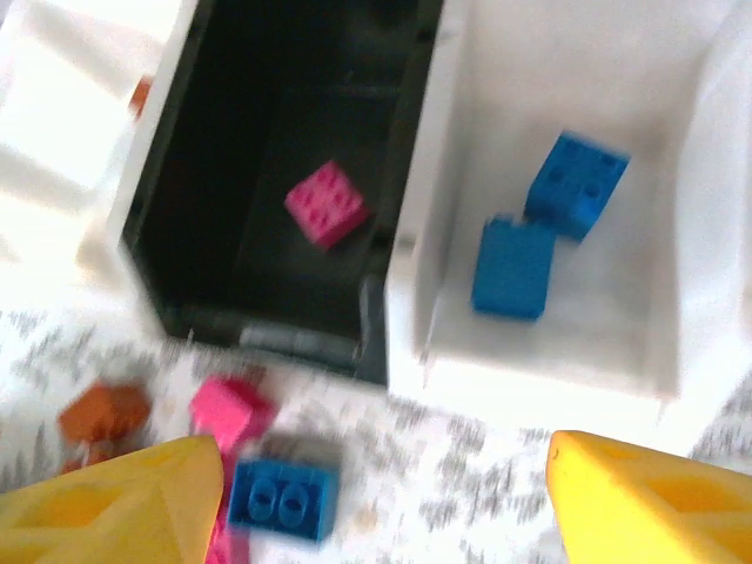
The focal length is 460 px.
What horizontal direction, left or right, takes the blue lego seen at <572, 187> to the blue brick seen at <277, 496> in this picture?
Left.
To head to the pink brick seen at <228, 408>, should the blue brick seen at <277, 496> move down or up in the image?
Up.
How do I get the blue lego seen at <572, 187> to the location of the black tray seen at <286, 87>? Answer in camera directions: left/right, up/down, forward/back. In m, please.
Left: 0.139 metres, up: 0.077 metres and forward: 0.079 metres.
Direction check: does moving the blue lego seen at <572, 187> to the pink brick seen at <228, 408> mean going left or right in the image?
Left.
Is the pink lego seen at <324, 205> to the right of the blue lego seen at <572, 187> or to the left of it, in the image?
Left.
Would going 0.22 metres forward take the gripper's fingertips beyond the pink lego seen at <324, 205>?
Yes.
